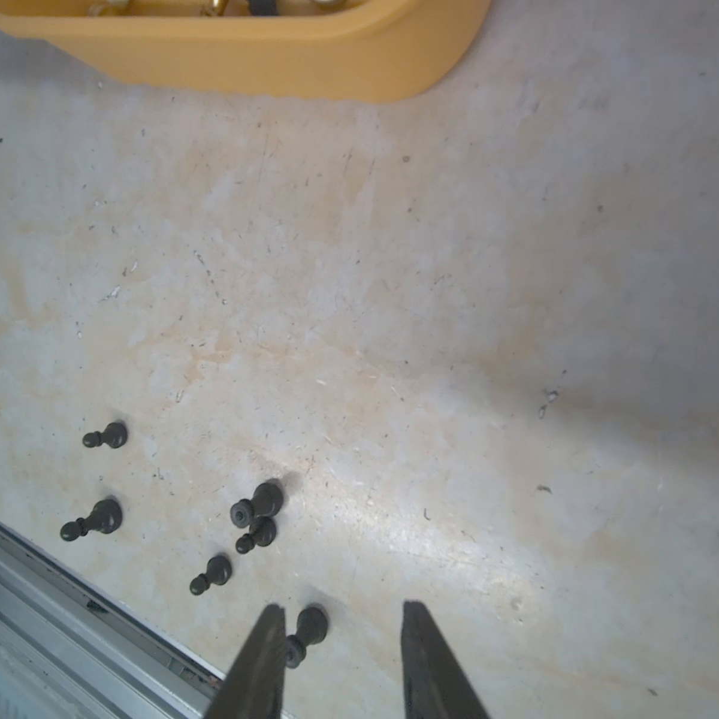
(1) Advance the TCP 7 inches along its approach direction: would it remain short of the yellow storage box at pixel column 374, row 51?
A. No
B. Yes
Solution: A
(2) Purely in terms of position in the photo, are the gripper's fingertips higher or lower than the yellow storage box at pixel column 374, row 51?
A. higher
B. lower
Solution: B
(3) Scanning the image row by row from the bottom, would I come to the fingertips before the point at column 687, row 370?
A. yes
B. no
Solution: A
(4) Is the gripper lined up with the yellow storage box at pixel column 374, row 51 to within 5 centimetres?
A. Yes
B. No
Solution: B
